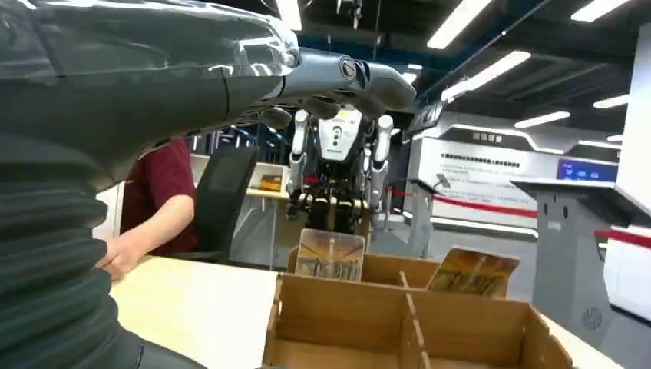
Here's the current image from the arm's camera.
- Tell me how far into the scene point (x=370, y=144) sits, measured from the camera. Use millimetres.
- approx. 2224 millimetres
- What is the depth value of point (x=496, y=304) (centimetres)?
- approx. 25.8 centimetres
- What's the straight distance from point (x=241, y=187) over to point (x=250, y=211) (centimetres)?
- approx. 230.9 centimetres
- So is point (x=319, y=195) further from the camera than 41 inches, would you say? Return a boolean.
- true
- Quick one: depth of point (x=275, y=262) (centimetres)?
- approx. 326.2 centimetres
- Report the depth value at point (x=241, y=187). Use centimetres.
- approx. 100.4 centimetres
